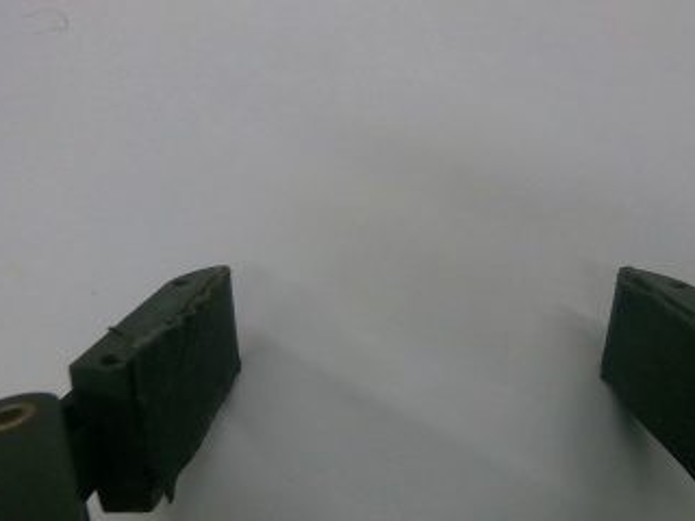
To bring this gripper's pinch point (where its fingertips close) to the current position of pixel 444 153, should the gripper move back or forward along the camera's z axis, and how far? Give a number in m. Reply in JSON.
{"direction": "forward", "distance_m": 0.036}

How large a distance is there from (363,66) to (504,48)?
0.164ft

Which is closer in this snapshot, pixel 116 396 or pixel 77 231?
pixel 116 396

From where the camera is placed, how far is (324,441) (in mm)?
122

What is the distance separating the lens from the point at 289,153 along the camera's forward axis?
152 millimetres

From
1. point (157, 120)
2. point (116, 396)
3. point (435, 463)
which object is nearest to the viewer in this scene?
point (116, 396)

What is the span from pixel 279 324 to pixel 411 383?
4.0 centimetres

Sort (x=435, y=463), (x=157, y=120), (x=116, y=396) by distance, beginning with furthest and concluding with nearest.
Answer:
(x=157, y=120) → (x=435, y=463) → (x=116, y=396)

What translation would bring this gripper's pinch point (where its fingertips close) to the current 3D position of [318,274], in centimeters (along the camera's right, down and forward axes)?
(-2.4, -0.2, 2.6)

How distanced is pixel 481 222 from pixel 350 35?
0.276ft

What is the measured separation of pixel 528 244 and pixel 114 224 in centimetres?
12.5

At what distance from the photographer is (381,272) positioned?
0.14 meters

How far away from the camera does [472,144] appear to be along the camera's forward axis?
5.85 inches

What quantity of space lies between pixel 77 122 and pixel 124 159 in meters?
0.02

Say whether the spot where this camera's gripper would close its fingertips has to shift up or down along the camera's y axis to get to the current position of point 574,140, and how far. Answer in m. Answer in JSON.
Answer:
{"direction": "up", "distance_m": 0.045}

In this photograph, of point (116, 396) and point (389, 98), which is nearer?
point (116, 396)

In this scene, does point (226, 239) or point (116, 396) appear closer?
point (116, 396)

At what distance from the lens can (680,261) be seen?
0.13 m

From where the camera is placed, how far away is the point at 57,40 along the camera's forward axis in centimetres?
17.6

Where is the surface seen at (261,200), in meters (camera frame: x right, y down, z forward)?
(-0.026, -0.018, 0.147)

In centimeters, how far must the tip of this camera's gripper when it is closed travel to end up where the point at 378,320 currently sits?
2.4

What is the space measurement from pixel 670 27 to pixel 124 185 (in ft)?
0.64

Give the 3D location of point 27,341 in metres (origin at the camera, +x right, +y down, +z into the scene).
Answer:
(-0.090, 0.023, 0.138)

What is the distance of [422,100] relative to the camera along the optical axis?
15.6 cm

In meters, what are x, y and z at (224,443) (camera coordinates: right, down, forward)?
(-0.032, 0.048, 0.124)

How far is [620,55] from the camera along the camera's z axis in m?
0.16

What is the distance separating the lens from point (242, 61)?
167 mm
